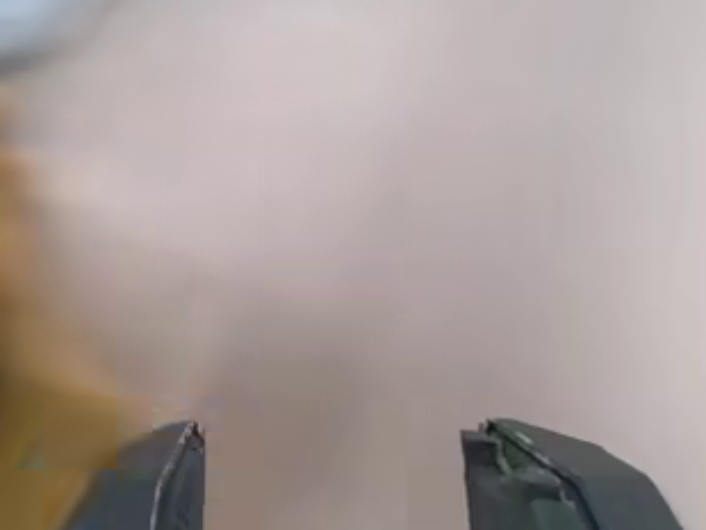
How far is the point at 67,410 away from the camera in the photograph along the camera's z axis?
0.111 metres

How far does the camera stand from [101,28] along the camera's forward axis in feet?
0.586

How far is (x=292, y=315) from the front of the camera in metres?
0.140

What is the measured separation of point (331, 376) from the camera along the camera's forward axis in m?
0.131

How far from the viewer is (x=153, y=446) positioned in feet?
0.272

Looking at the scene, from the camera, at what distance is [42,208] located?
0.511ft

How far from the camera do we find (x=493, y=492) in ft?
0.278

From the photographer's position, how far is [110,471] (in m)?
0.076

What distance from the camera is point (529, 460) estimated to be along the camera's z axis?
8.3 cm
